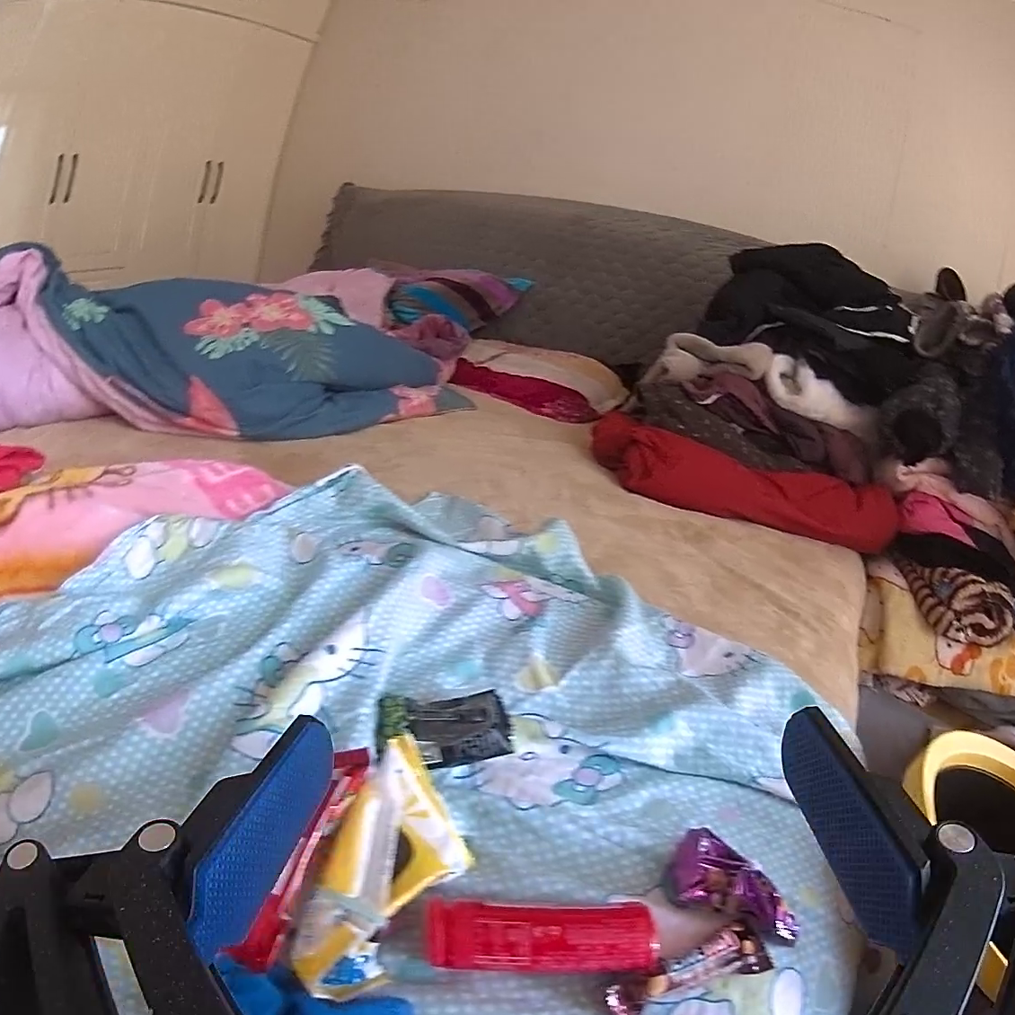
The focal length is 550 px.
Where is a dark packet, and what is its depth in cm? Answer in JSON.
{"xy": [453, 719], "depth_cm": 28.9}
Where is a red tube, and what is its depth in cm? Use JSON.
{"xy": [541, 935], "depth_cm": 18.3}
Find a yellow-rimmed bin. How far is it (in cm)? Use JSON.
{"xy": [991, 754], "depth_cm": 33.3}
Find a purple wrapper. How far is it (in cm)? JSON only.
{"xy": [720, 881], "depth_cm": 22.8}
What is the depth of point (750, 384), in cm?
91.1
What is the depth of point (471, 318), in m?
1.47
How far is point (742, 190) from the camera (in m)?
1.36
